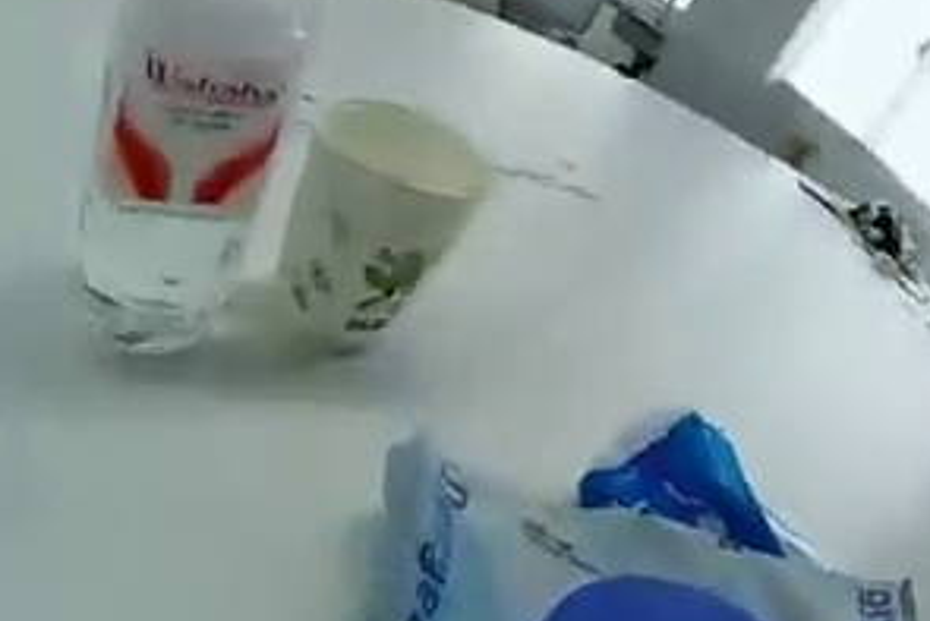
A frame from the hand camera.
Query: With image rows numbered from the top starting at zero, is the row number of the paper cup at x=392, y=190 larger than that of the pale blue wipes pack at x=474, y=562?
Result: No.
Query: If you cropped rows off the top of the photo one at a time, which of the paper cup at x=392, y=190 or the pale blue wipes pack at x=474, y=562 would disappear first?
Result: The paper cup.
